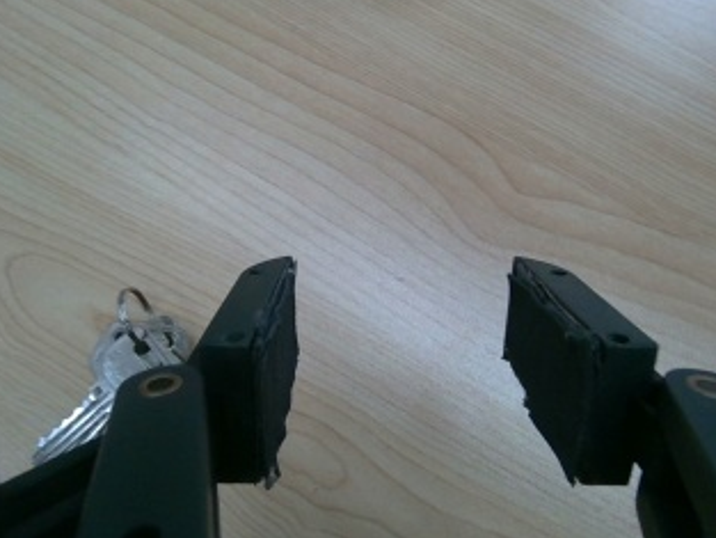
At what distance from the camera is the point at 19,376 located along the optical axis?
0.552 feet

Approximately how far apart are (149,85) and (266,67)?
0.049 metres

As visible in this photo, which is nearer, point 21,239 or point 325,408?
point 325,408

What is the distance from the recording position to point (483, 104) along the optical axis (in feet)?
0.655

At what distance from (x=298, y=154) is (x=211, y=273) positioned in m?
0.057

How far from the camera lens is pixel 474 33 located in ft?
0.694

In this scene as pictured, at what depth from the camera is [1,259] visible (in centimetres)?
18.3

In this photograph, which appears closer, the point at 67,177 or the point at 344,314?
the point at 344,314

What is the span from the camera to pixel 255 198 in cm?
18.8

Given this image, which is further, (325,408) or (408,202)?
(408,202)

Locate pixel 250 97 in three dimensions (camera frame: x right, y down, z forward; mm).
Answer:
(-44, -70, 203)

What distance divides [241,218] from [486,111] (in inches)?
4.15

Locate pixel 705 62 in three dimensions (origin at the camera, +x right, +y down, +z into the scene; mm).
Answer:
(145, -86, 204)

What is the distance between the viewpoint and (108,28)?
218mm

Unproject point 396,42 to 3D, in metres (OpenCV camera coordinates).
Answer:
(0.017, -0.097, 0.211)

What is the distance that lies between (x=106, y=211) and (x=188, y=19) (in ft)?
0.314

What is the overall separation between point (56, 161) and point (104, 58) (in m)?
0.051

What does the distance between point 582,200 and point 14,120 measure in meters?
0.228

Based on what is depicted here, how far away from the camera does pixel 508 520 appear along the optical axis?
0.151 meters

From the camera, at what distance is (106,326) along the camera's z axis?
17.3cm

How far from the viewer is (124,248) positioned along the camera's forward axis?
7.19 inches
